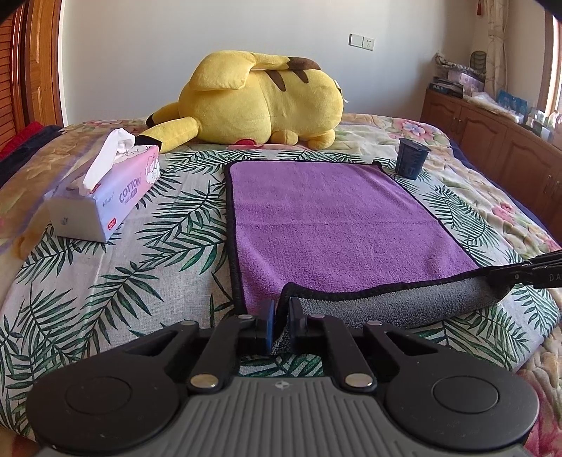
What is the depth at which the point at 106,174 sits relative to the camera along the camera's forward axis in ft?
0.752

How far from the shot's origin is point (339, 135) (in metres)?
0.694

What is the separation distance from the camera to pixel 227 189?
326mm

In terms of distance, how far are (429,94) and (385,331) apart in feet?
6.705

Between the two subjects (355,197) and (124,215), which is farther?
(355,197)

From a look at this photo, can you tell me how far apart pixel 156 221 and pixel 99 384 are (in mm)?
245

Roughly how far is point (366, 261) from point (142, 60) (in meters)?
1.645

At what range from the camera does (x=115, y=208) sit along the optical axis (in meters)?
0.235

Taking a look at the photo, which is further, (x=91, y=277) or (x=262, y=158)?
(x=262, y=158)

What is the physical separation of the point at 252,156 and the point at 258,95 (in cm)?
18.0

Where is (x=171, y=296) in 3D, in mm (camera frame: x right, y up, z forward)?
(-86, -41, 187)

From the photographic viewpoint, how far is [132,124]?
633 millimetres

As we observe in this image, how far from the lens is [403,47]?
49.49 inches

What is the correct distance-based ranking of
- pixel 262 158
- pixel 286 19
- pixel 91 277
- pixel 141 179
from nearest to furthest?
pixel 91 277, pixel 141 179, pixel 262 158, pixel 286 19

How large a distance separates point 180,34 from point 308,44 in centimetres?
75.7

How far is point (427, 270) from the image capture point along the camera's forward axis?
242 mm

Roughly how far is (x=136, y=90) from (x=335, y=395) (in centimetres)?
173.8

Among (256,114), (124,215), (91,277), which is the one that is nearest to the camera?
(91,277)

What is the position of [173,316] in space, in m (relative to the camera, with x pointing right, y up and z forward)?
(-0.081, -0.053, 0.175)

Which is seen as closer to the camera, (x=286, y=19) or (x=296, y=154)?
(x=296, y=154)

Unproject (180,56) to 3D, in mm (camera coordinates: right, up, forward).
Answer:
(-595, 1076, 1131)

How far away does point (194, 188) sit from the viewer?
33.3cm

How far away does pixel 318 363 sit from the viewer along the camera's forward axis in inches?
6.33
